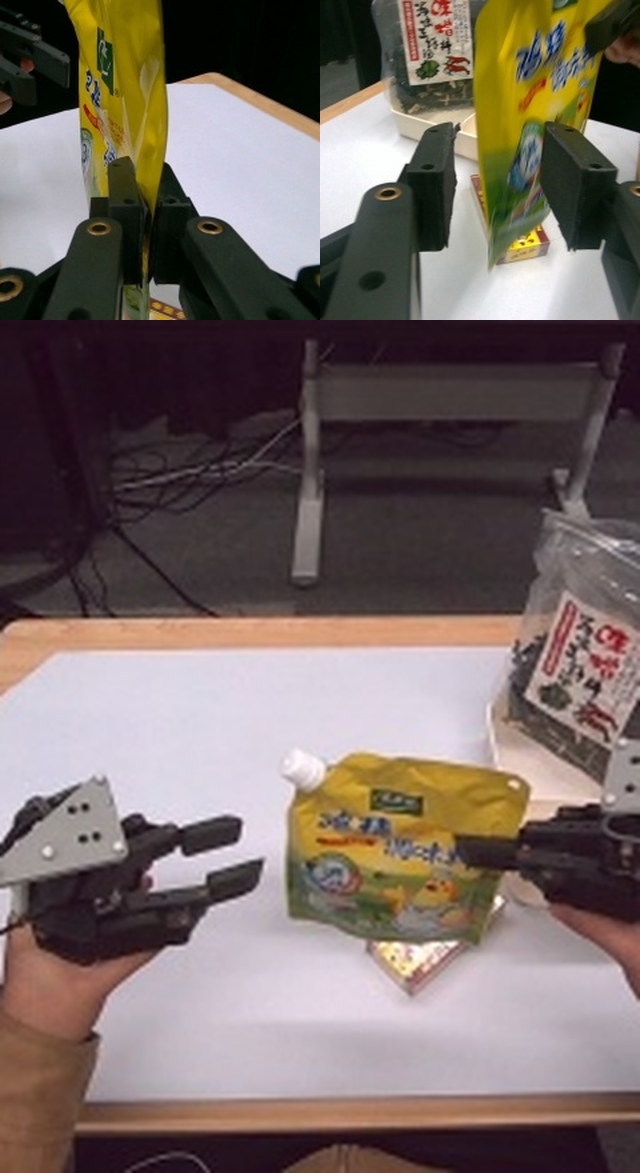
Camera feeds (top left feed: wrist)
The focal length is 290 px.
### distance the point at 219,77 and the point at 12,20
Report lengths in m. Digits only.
0.566

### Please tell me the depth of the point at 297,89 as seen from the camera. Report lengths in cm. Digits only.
162.3

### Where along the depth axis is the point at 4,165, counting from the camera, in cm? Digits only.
43.7

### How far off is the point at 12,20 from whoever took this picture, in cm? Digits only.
24.1

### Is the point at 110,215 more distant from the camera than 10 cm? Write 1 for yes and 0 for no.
0

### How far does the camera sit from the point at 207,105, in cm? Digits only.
59.6

